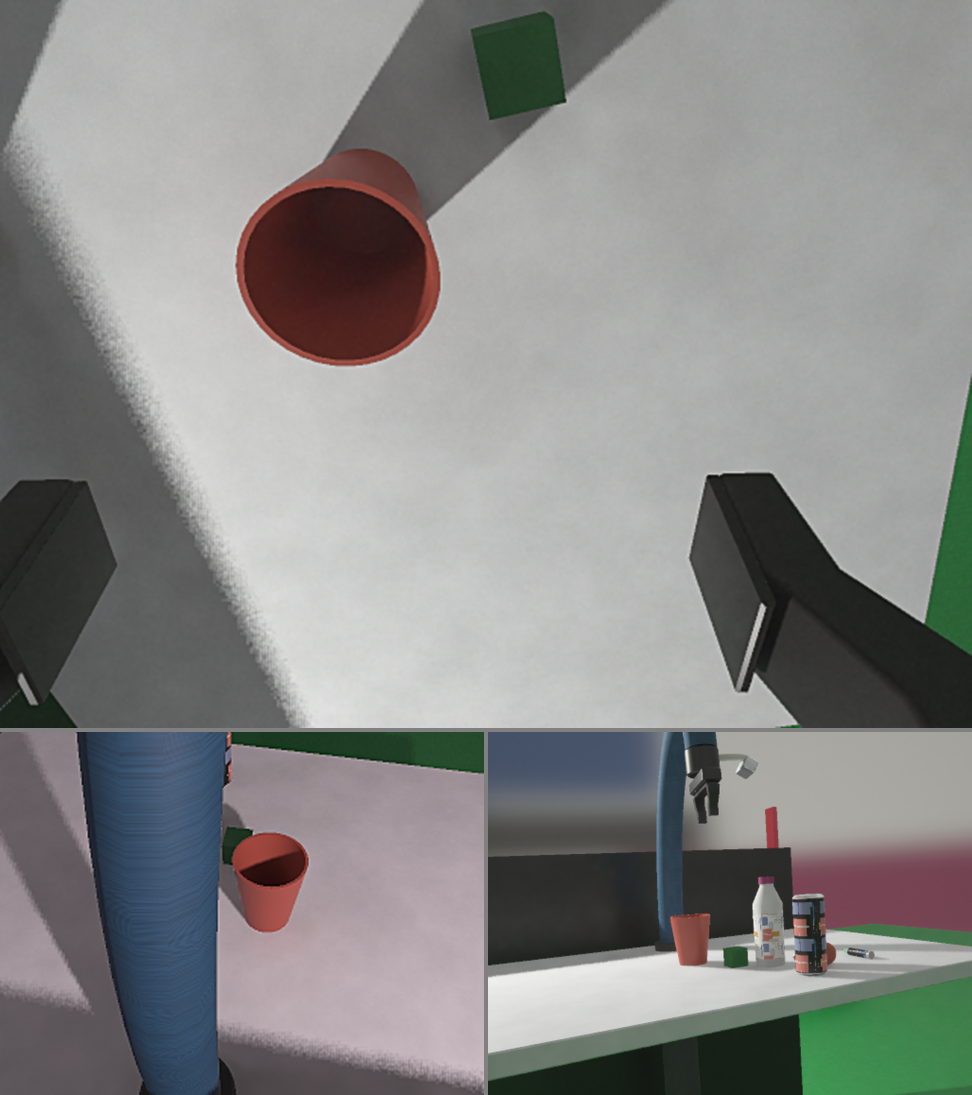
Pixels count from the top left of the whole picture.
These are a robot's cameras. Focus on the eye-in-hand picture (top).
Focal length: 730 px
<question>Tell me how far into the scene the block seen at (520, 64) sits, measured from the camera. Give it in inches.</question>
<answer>about 12.4 in</answer>
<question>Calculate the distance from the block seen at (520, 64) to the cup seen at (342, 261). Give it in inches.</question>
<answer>about 5.2 in</answer>
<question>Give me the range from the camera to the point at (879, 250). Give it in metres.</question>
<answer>about 0.403 m</answer>
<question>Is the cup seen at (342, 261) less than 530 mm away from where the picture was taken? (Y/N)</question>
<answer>Y</answer>
